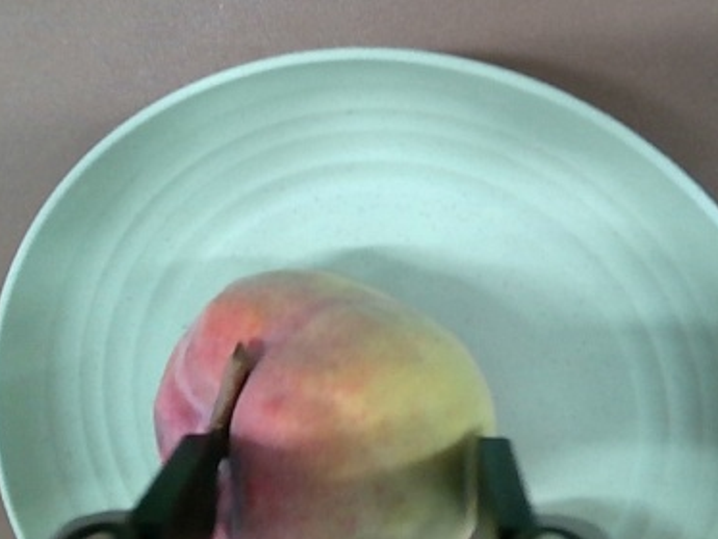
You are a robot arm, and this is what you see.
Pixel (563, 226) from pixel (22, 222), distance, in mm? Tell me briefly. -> My estimate is 167 mm.
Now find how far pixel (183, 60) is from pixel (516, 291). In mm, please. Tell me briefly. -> Best guess: 115 mm.
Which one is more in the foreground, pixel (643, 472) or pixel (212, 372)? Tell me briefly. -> Closer: pixel (212, 372)
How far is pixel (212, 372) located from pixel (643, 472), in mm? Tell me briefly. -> roughly 128 mm
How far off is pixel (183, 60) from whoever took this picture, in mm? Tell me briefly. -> It's 212 mm away.
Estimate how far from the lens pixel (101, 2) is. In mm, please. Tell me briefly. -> The depth is 212 mm.
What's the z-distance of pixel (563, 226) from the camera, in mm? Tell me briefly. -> I'd estimate 198 mm.
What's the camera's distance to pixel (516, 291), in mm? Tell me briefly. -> Estimated at 208 mm.
